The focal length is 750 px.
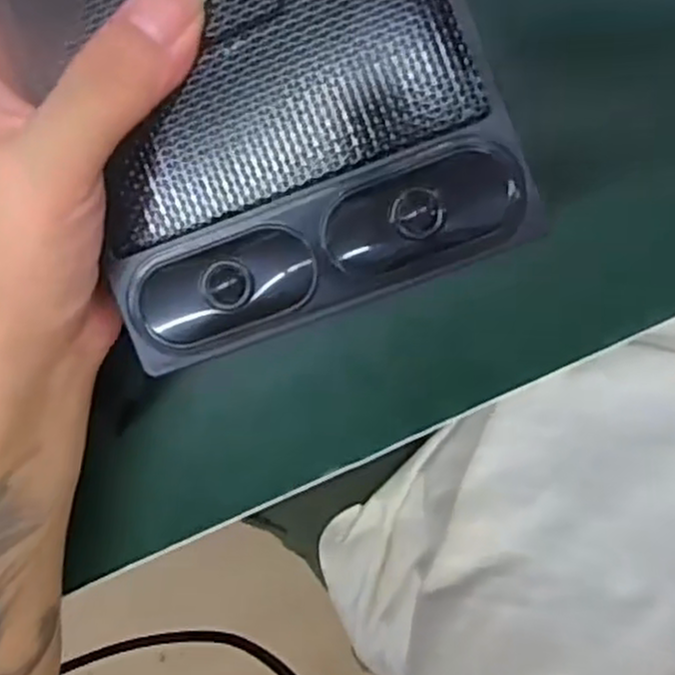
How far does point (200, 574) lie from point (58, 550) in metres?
0.844

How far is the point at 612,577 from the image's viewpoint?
40.2 cm

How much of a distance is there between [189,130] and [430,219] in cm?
7.0

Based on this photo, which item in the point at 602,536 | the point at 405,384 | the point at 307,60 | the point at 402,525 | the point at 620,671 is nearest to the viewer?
the point at 307,60

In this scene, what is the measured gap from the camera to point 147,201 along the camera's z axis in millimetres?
203

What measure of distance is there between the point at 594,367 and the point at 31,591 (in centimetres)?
31.6

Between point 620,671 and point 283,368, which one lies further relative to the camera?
point 620,671

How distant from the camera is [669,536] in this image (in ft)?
1.312

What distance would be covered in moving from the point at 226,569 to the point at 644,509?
2.575 feet

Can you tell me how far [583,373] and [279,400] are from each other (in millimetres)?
215

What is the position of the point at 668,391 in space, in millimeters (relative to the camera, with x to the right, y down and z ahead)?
(178, 25, 426)

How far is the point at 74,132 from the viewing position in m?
0.170

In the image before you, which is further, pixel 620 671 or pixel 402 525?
pixel 402 525

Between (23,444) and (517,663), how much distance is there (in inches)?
10.42

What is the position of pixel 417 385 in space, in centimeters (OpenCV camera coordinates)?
(3.1, 1.6, 30.2)

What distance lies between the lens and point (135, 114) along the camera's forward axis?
0.590ft

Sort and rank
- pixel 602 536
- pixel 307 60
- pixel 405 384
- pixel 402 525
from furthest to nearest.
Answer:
pixel 402 525 > pixel 602 536 > pixel 405 384 > pixel 307 60

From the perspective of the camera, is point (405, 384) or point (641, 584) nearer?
point (405, 384)

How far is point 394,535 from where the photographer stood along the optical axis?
19.98 inches

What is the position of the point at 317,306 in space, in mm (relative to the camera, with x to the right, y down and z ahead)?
(-6, -10, 206)

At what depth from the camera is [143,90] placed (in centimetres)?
17.8

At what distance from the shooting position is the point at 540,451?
1.462 feet

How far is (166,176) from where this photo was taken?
0.201 meters
